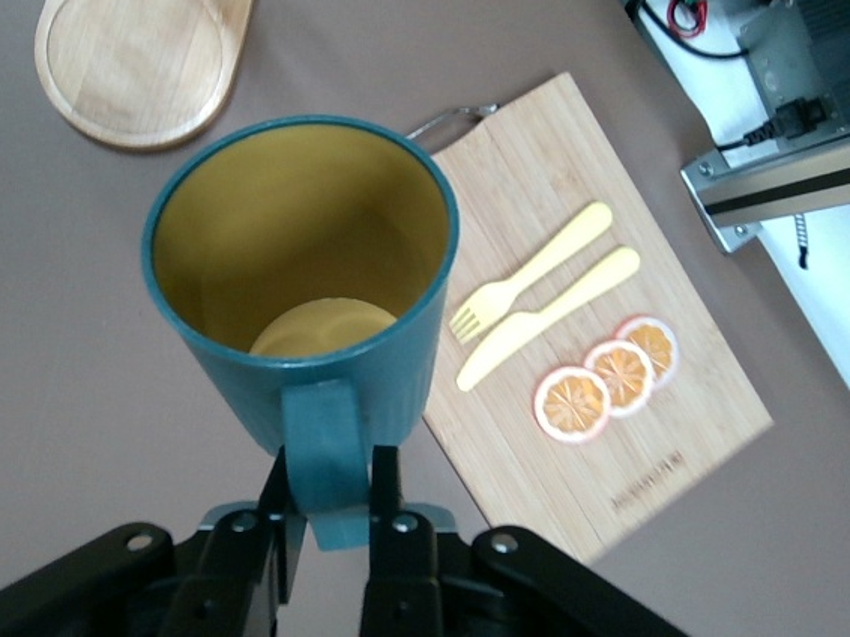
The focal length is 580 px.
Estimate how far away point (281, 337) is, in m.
0.232
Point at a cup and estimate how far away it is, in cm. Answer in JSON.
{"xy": [301, 242], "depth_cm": 20.7}
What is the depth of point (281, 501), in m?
0.131
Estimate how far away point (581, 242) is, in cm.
44.7
